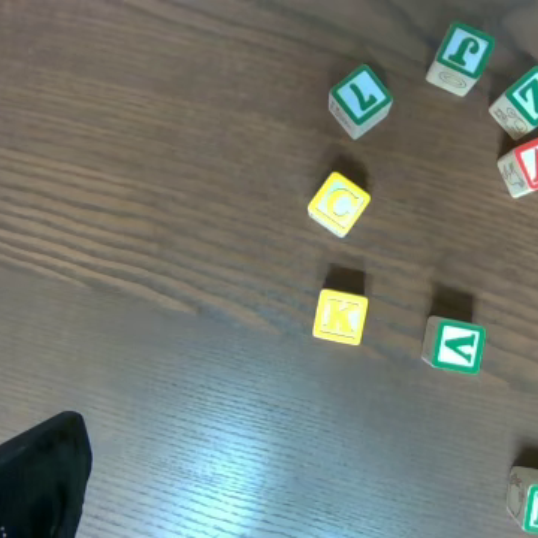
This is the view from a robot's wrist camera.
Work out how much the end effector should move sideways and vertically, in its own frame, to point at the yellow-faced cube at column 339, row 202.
right 1.3 centimetres, then down 2.4 centimetres
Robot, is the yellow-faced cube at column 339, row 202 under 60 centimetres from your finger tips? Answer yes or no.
yes
